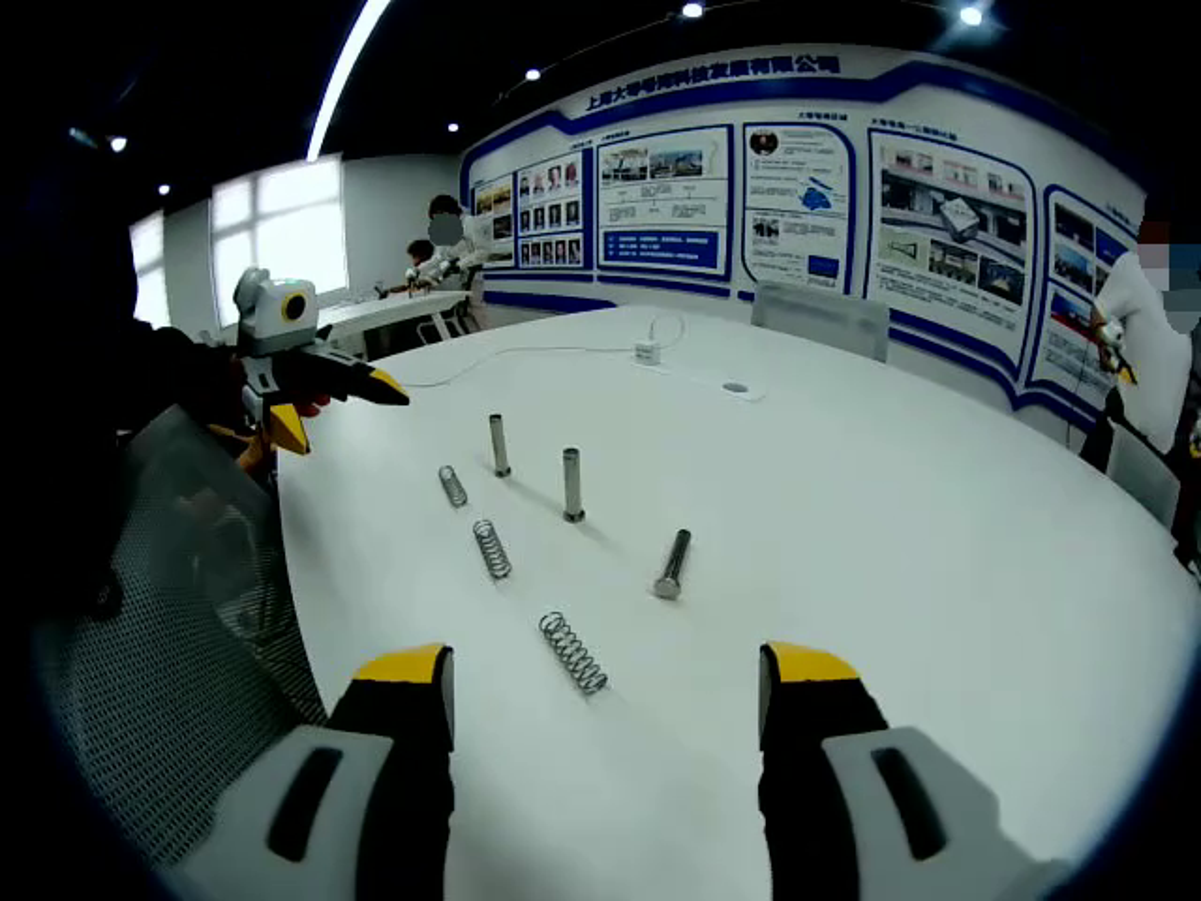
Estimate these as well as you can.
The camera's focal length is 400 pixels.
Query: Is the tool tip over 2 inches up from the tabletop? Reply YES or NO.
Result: YES
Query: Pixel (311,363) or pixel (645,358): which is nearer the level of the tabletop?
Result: It's pixel (645,358).
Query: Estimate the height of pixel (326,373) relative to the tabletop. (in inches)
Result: It's 4.9 inches up.
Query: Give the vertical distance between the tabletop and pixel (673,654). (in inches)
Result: It's 0.0 inches up.
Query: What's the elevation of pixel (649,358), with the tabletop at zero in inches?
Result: Its height is 0.7 inches.
